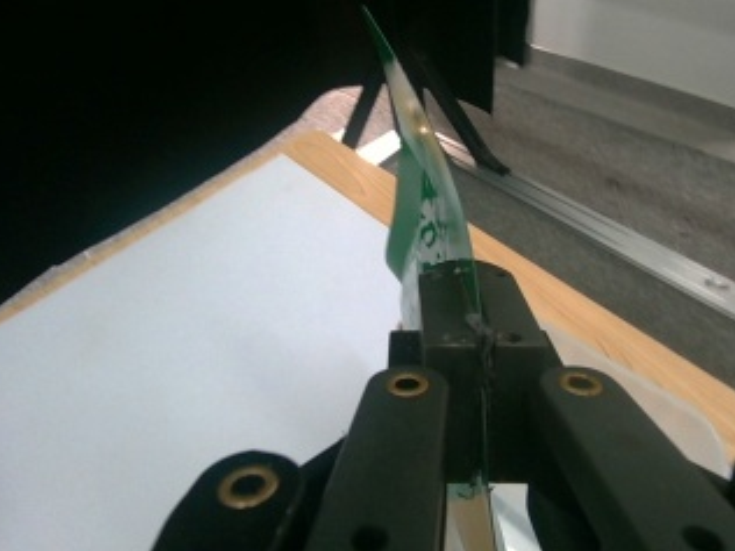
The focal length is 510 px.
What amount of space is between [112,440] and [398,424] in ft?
1.237

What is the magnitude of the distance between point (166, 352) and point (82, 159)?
809 millimetres

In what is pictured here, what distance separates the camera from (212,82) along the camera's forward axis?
1168 millimetres

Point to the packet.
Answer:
(424,205)

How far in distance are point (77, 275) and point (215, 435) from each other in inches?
9.35

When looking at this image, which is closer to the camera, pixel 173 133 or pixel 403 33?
pixel 173 133

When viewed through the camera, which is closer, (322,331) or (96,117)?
(322,331)

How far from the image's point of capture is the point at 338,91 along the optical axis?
1831 millimetres

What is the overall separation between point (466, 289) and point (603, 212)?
1289mm

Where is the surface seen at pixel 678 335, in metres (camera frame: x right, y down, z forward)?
(0.651, 0.127, 0.996)

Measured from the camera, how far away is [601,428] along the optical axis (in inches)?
2.34

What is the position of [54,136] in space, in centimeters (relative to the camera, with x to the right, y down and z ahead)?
(-58.1, -26.1, 99.9)

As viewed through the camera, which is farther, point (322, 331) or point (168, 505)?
point (322, 331)

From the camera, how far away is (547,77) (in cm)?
164.8

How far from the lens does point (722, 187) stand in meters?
1.215

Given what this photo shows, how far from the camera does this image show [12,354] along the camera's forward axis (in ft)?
1.471

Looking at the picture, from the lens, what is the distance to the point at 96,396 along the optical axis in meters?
0.405

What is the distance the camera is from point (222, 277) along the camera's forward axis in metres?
0.457
